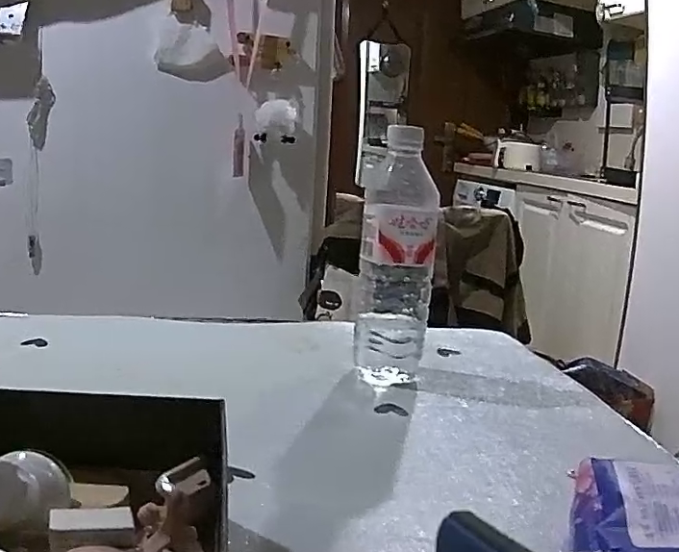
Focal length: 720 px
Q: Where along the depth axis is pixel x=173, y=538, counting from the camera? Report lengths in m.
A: 0.304 m
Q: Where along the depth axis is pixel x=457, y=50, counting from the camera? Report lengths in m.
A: 3.566 m
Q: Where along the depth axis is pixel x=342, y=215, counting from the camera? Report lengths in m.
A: 1.456 m
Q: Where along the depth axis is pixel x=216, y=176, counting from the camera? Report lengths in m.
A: 1.444 m
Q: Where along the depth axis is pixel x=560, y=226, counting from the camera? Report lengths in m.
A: 2.509 m
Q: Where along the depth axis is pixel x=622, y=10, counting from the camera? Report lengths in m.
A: 2.088 m
